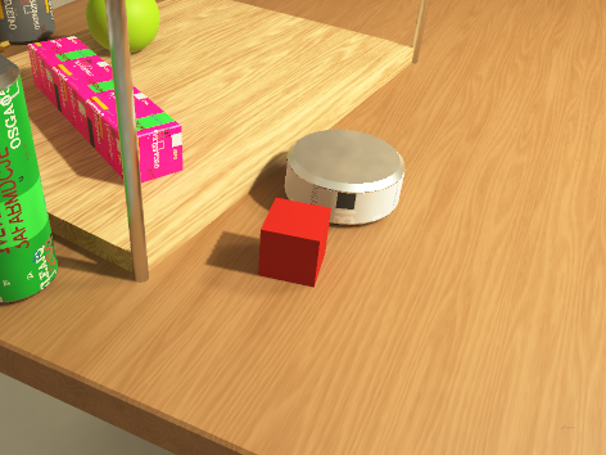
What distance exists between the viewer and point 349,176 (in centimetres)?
43.7

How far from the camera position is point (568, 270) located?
1.411 ft

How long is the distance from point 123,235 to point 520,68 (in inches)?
19.90

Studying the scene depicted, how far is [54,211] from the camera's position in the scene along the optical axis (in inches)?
16.09

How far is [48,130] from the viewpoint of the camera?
493mm

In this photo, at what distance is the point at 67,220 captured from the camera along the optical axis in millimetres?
402

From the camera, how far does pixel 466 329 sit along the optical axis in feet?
1.24

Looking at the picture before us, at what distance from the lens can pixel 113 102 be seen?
0.46 m

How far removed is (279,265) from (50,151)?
208 millimetres

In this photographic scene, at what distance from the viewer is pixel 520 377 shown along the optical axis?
35.1cm

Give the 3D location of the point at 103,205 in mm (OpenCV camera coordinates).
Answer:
(-133, -15, 419)

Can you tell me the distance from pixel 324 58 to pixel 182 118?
0.19 meters

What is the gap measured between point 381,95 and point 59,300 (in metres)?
0.38

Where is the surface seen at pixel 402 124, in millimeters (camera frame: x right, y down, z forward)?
(90, -94, 585)

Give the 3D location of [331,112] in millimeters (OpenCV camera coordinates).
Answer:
(25, -100, 559)

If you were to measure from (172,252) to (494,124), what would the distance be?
0.34 m

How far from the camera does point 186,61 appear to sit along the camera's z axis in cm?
62.4

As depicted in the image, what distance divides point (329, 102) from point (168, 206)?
8.29 inches
